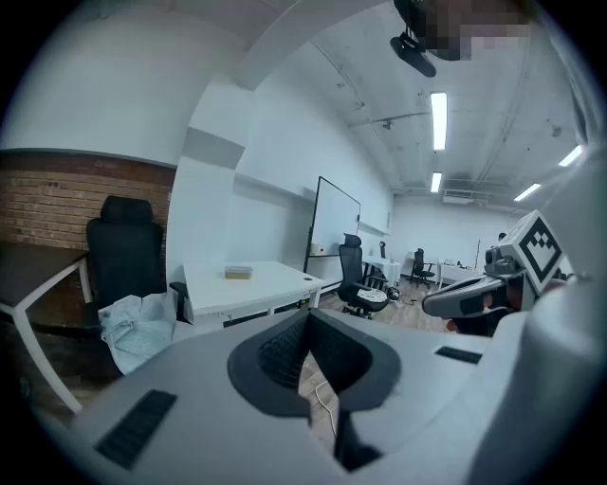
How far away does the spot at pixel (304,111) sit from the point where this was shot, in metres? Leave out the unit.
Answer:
1.37
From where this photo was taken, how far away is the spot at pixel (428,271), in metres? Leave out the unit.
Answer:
3.50
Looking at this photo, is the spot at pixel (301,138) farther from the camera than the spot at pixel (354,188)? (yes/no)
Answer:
no
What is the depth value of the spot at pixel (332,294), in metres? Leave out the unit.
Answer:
2.43
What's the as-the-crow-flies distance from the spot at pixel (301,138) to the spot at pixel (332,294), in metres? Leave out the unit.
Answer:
2.39
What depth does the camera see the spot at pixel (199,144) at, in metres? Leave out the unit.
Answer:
0.68
